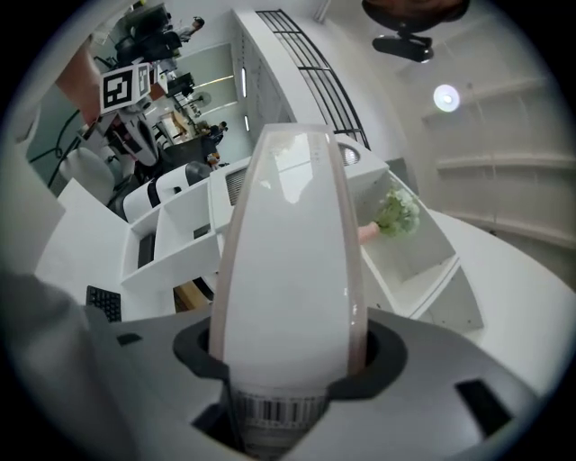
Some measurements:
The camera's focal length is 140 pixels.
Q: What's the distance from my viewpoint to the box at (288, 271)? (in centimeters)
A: 6.8 cm
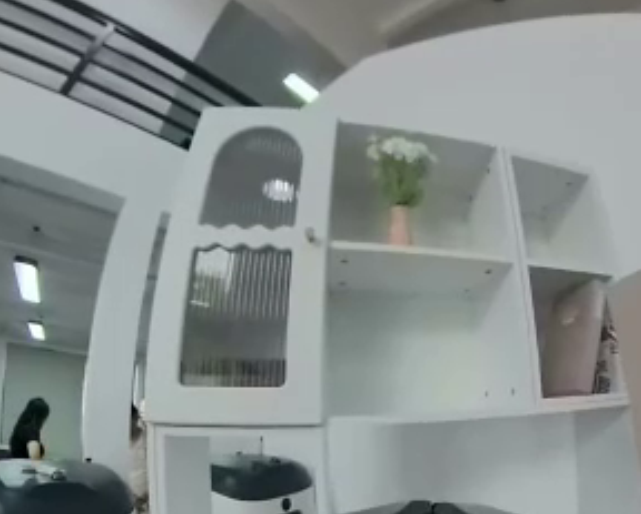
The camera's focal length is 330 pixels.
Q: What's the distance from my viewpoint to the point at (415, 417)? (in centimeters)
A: 50.1 cm
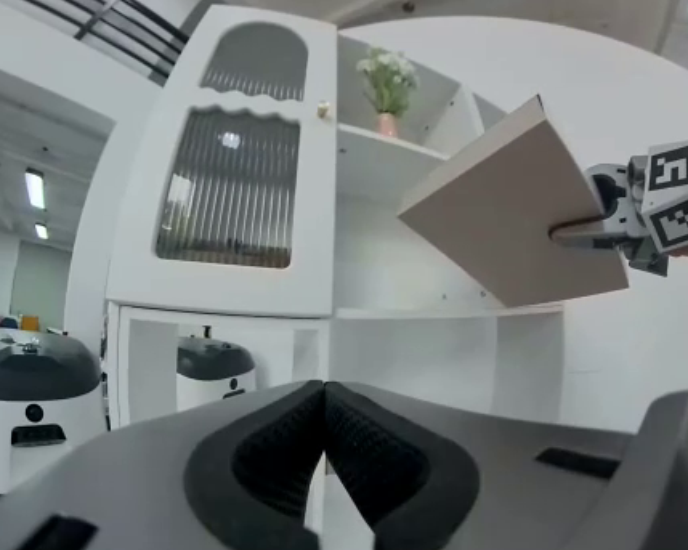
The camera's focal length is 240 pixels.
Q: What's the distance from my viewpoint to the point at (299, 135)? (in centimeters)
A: 33.6 cm
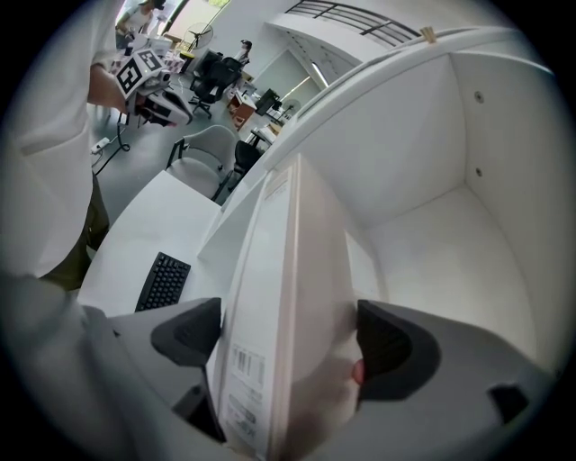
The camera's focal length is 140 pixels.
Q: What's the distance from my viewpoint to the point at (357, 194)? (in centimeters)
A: 20.9 cm
